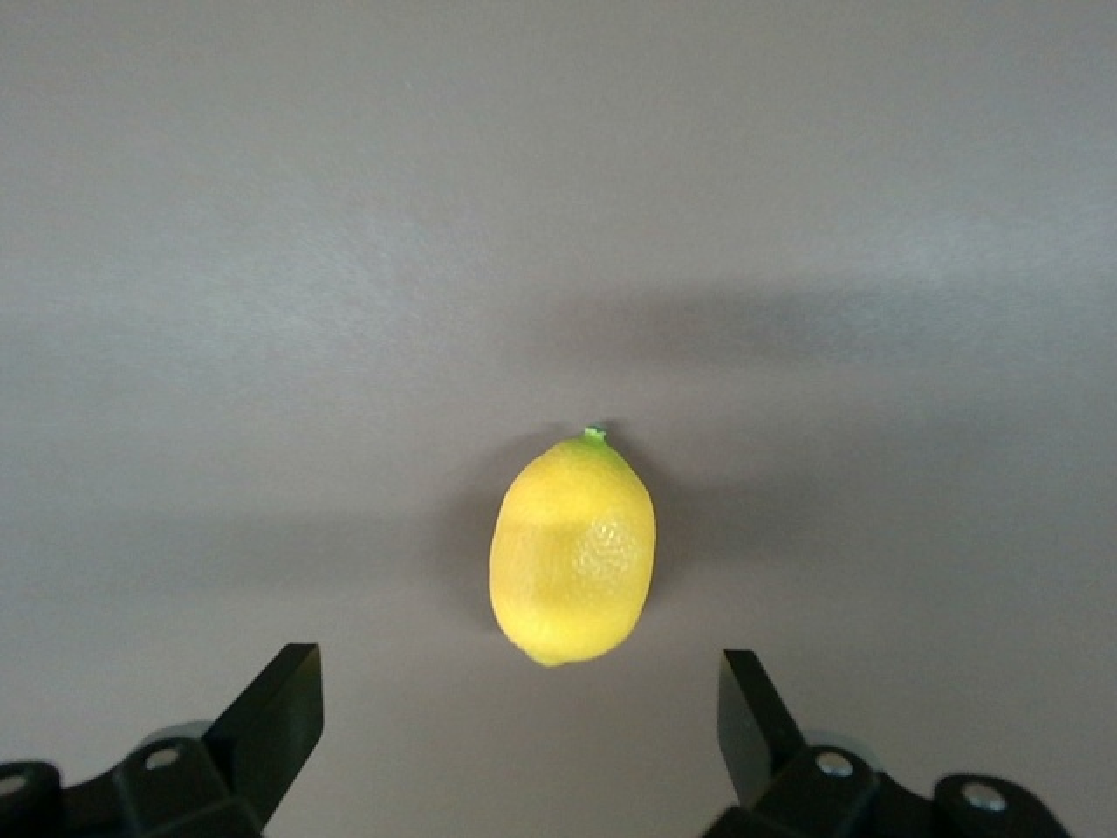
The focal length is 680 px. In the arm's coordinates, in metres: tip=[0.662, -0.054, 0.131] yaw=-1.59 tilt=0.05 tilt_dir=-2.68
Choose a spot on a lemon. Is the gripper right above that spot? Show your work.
Lemon: pixel (571, 557)
Where the gripper would land: (530, 571)
Error right in the image ≈ 0.014 m
Error up in the image ≈ 0.005 m
Image right, in the arm's axes = (cos(yaw), sin(yaw)) = (cos(-1.59), sin(-1.59)) = (-0.019, -1.000)
Image up, in the arm's axes = (-sin(yaw), cos(yaw)) = (1.000, -0.019)
Move = error right * image right + error up * image up = 0.014 * (-0.019, -1.000) + 0.005 * (1.000, -0.019) = (0.005, -0.014) m
New position = tip + move = (0.662, -0.054) + (0.005, -0.014) = (0.667, -0.068) m
Length of the move = sqrt(0.005^2 + (-0.014)^2) = 0.015 m
Lined up (within 0.02 m)? 0.015 < 0.02, so yes
